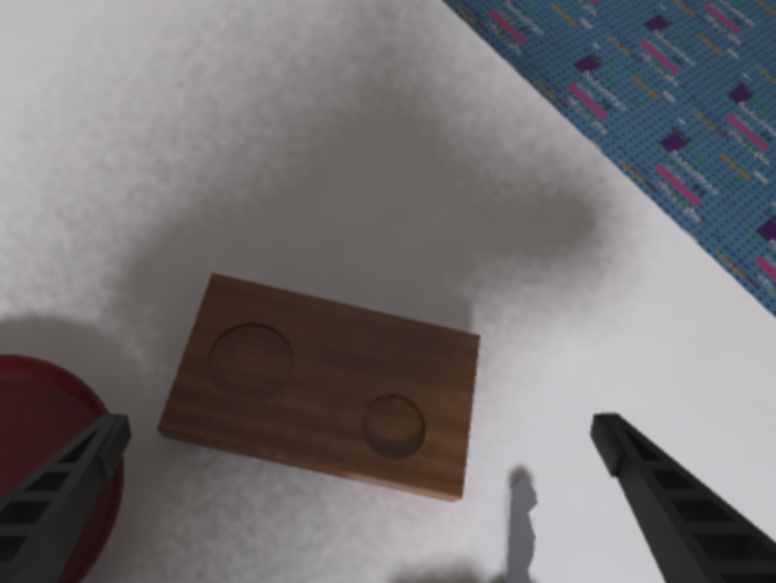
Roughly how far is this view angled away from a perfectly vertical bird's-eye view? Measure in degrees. 27°.
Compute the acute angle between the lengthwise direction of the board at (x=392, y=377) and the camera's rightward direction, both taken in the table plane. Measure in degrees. 10°.
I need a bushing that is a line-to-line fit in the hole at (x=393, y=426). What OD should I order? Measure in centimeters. 1.9 centimetres.
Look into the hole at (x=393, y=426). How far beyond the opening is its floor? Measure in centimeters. 0.4 centimetres.
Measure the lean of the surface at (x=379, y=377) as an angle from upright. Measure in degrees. 90°.
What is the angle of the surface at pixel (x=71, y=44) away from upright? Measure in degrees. 90°.
